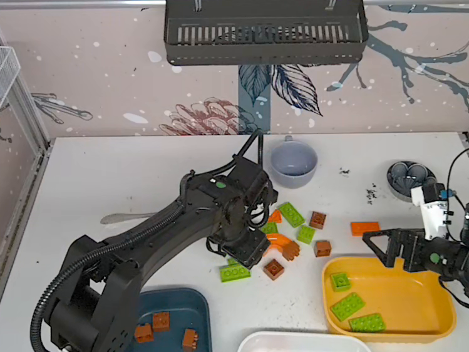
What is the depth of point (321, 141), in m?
1.254
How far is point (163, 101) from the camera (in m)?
1.211
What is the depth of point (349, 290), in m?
0.947
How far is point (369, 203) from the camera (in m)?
1.114
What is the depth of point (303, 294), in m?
0.950
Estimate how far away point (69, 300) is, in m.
0.519
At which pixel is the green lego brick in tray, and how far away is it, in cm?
(354, 302), 92.6 cm
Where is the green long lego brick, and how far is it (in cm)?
(374, 322), 89.7 cm
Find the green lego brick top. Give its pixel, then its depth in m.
(289, 211), 1.084 m
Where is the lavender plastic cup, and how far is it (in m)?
(293, 163), 1.135 m
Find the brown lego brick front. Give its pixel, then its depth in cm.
(273, 269), 96.8 cm
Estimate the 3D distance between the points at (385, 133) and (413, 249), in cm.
61.4
